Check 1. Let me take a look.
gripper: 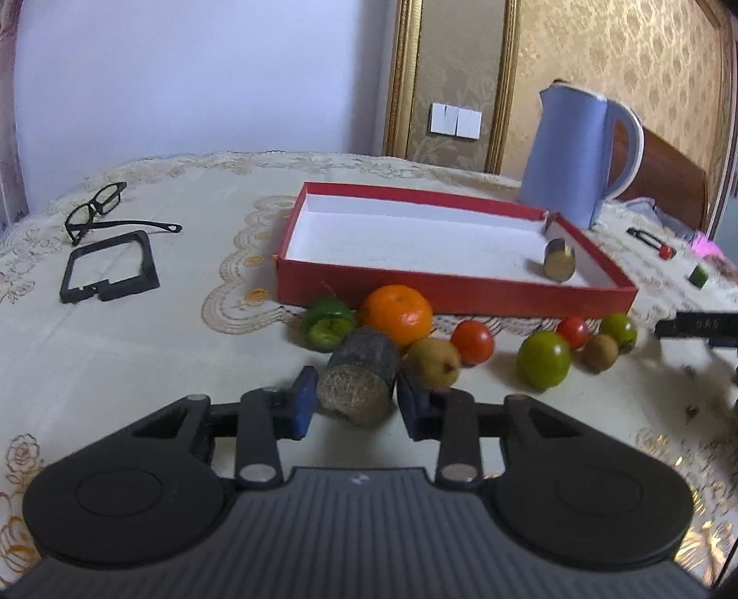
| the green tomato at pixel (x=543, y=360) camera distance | 17.1 cm |
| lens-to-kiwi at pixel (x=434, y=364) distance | 17.0 cm |
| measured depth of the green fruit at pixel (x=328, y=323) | 18.8 cm |
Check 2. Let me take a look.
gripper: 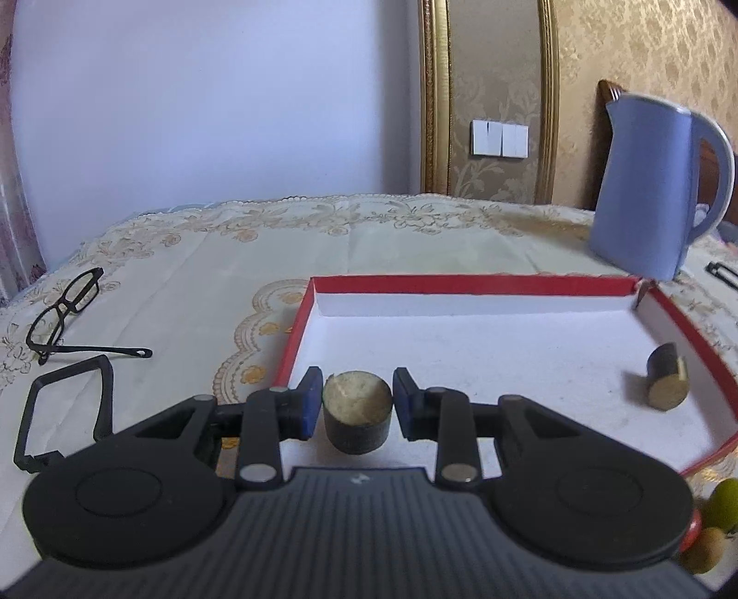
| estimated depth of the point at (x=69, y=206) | 72.4 cm |
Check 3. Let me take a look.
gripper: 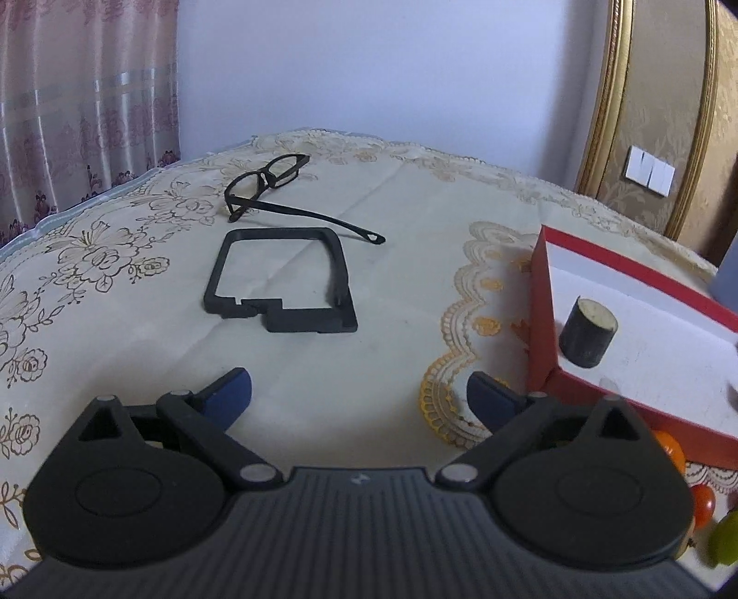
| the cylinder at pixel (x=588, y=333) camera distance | 16.5 cm |
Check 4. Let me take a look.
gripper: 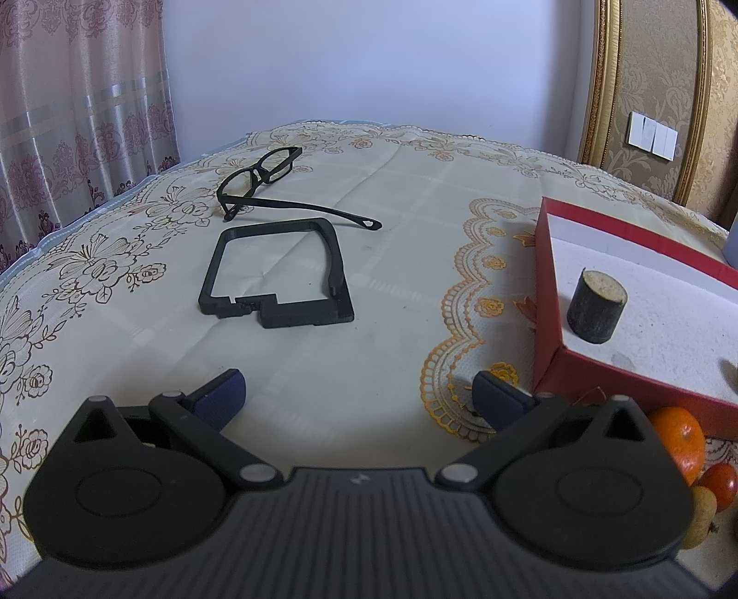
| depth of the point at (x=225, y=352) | 16.6 cm |
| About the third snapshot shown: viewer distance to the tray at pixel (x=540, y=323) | 18.1 cm |
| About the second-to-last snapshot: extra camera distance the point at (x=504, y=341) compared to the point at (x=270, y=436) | 6.1 cm |
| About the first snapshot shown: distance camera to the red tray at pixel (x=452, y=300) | 22.6 cm |
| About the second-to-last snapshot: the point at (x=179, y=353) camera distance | 16.1 cm |
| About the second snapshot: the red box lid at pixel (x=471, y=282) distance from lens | 25.5 cm |
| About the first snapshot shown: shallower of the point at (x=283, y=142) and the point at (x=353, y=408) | the point at (x=353, y=408) |
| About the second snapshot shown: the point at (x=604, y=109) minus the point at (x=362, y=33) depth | 11.3 cm |
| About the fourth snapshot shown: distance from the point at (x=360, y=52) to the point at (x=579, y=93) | 56.3 cm |
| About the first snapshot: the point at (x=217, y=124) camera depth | 82.1 cm |
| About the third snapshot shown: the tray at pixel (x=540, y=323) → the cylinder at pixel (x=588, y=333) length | 3.1 cm |
